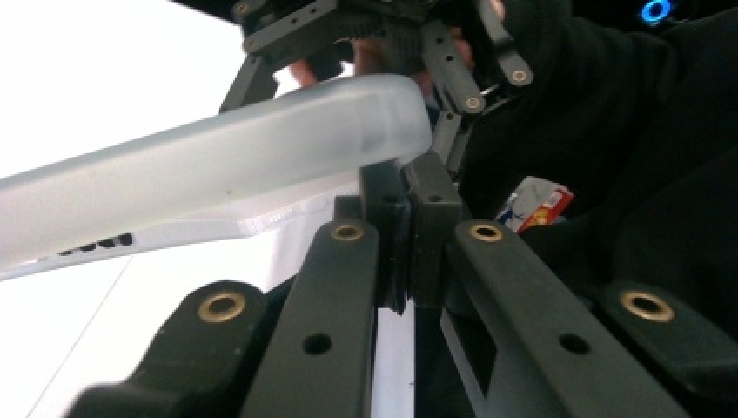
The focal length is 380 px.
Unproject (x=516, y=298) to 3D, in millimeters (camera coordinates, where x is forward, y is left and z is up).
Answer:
(62, -24, -15)

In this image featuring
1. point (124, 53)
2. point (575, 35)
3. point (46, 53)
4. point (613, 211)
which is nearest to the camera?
point (575, 35)

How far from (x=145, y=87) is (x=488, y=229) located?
38.3 cm

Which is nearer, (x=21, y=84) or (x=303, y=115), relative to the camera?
(x=303, y=115)

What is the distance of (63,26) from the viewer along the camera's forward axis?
1.233 feet

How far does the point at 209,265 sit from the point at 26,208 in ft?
0.57

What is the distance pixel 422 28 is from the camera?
171mm

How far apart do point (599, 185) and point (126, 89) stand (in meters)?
0.44

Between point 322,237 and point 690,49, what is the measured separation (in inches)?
14.86

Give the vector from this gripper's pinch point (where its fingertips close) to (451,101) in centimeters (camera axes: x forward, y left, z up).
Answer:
(5.7, -3.1, 4.2)

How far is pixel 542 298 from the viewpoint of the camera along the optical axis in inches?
2.45

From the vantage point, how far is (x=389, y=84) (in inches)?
3.85

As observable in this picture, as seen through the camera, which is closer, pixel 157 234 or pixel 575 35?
pixel 157 234

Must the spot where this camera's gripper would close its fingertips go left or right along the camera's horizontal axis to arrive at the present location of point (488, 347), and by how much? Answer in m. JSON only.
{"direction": "right", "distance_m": 0.019}

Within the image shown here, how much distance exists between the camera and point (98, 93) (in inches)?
13.08

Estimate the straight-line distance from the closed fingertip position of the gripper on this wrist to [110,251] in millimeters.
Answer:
101

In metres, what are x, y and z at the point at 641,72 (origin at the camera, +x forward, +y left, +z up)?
(0.308, -0.224, 0.113)

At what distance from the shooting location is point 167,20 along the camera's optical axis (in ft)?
1.47

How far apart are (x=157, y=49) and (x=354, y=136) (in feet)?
1.34

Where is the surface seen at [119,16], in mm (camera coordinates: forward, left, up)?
(418, 279, 215)

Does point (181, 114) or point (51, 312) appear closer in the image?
point (51, 312)

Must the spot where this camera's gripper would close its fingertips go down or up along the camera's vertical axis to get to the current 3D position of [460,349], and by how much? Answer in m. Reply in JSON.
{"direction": "down", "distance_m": 0.035}

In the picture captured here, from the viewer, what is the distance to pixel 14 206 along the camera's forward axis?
0.306 feet

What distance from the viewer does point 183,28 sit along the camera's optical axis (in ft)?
1.46

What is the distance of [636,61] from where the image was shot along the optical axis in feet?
1.01

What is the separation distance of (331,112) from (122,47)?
0.41 metres

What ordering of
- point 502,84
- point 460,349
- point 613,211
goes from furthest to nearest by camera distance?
point 613,211, point 502,84, point 460,349
